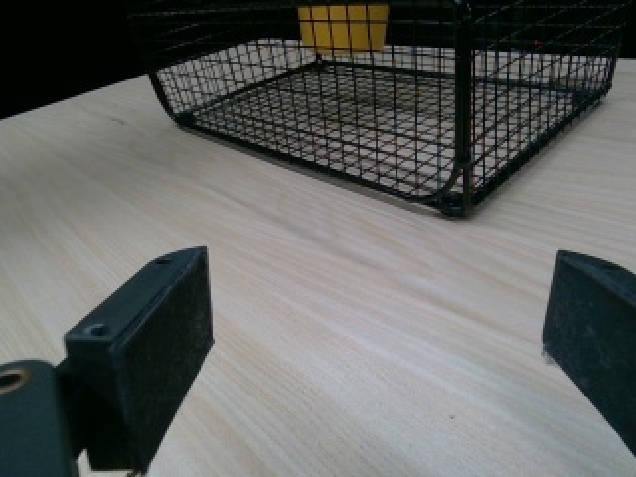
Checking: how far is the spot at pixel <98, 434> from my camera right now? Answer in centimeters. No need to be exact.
6 centimeters
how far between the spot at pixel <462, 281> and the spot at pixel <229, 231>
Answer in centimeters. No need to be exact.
13 centimeters
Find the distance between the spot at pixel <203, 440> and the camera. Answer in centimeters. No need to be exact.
15 centimeters
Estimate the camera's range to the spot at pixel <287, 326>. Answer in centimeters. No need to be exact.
18 centimeters
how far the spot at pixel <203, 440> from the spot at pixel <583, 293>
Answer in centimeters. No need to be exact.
13 centimeters
